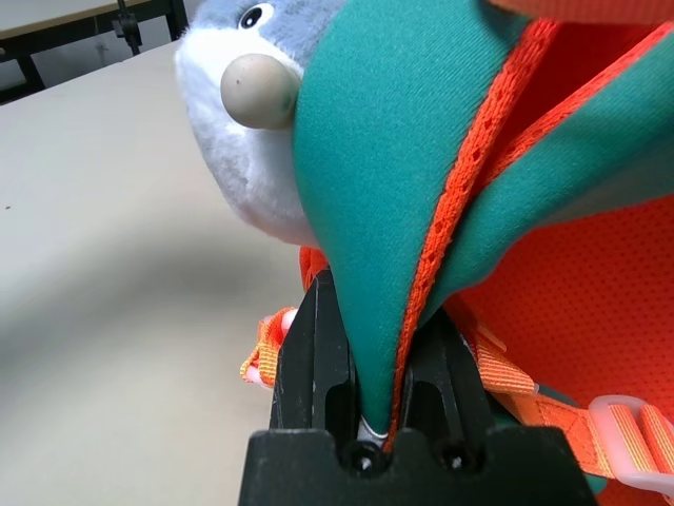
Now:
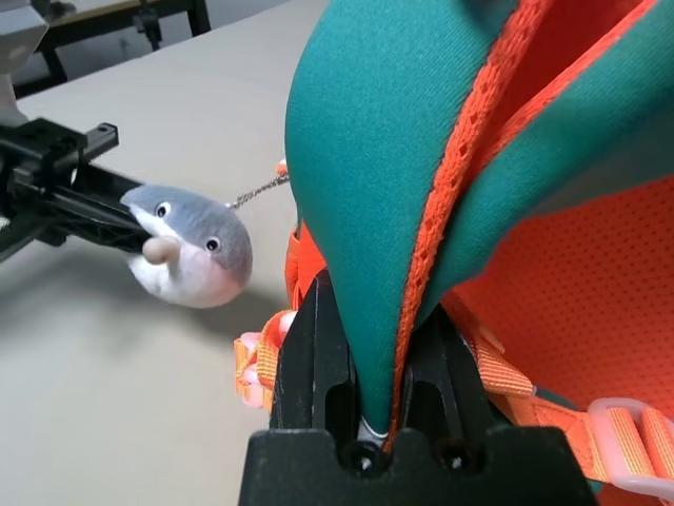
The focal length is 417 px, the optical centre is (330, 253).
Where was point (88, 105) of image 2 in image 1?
[68, 113]
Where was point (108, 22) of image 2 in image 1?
[85, 28]
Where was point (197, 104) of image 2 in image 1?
[179, 110]
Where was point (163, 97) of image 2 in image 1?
[144, 103]
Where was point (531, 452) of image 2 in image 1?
on the gripper
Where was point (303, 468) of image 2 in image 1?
on the gripper
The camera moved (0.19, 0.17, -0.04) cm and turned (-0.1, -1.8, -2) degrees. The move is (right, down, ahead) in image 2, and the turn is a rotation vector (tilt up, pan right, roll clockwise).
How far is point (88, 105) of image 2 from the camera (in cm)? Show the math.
In image 1: (68, 113)
Lens distortion: small
Corrected for the turn = (68, 113) rotated by (0.1, 1.8, 2) degrees = (91, 106)
Shift in x = 91 - 88 = 3 px, too small to triangulate
Depth by eye: about 64.2 cm
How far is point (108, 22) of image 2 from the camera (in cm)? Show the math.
In image 1: (85, 28)
Lens distortion: small
Corrected for the turn = (85, 28) rotated by (0.1, 1.8, 2) degrees = (110, 23)
Shift in x = 110 - 108 = 2 px, too small to triangulate
Depth by eye: about 99.8 cm
